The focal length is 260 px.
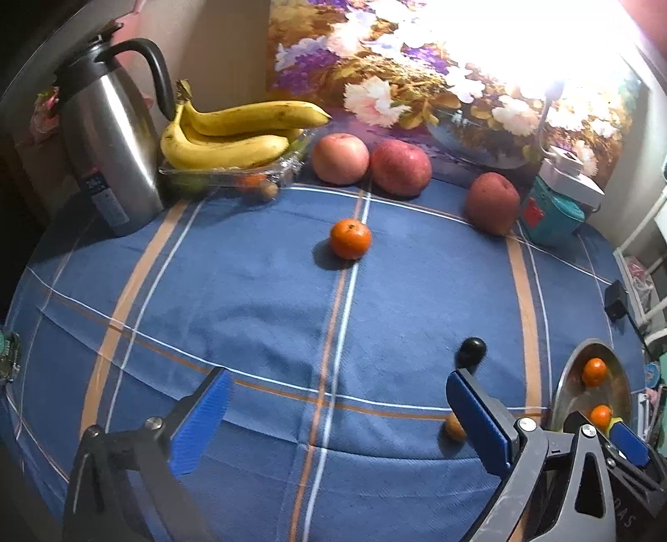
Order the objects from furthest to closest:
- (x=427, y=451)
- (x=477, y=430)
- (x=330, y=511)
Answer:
(x=427, y=451)
(x=330, y=511)
(x=477, y=430)

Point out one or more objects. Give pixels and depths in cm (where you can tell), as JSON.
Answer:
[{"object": "dark plum", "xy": [471, 351], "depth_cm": 19.4}, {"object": "small brown fruit", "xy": [452, 427], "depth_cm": 16.4}, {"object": "steel kettle", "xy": [108, 146]}, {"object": "teal box", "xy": [555, 212]}, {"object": "clear tray", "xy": [283, 171]}]

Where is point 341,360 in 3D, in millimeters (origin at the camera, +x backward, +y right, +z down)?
(-201, 3, 54)

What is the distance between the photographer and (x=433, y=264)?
253 millimetres

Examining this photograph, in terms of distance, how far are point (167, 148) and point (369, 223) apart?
0.880 feet

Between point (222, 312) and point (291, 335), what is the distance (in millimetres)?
67

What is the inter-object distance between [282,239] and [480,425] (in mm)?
237

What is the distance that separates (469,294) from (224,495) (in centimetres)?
29.1

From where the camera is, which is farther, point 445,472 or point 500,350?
point 500,350

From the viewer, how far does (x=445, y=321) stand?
0.733ft

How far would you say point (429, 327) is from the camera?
22.0 centimetres

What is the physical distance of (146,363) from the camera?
18.0 centimetres

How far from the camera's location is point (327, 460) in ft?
0.530

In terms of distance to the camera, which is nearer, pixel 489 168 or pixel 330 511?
pixel 330 511

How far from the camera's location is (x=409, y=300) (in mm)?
232

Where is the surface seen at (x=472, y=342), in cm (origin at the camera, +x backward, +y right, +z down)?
(-19.5, 11.6, 4.2)

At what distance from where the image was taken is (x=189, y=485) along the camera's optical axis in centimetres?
13.6

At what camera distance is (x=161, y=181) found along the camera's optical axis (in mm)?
255
